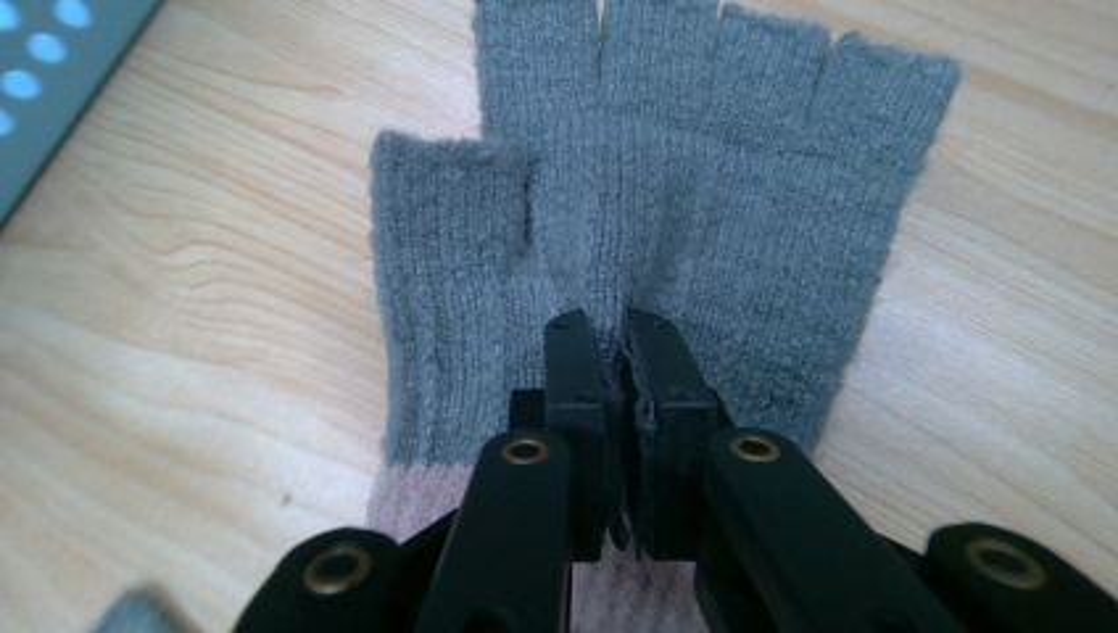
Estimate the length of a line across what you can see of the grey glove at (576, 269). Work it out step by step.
Real span ≈ 12.5 cm
Opposite edges: (375, 269), (882, 269)
Apparent span = 882 − 375 = 507 px
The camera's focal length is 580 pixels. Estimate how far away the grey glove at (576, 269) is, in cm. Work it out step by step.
Depth = focal length × real span ÷ apparent span = 580 × 12.5 ÷ 507 = 14.3 cm
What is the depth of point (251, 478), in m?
0.175
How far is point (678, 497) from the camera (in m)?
0.076
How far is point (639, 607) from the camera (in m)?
0.139
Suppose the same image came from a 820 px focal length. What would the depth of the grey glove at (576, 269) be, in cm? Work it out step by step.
Depth = focal length × real span ÷ apparent span = 820 × 12.5 ÷ 507 = 20.2 cm
